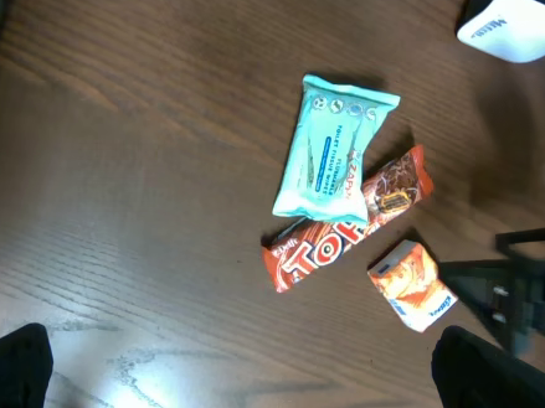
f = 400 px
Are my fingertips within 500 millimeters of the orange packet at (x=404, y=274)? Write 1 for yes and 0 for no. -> 1
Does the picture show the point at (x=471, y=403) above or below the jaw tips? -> Below.
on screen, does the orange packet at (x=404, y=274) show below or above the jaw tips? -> Above.
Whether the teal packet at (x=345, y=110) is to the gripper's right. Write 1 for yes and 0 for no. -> 1
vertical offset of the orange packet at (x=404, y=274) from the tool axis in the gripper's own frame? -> Down by 5.9 inches.
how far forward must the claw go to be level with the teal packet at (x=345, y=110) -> 10.9 inches.
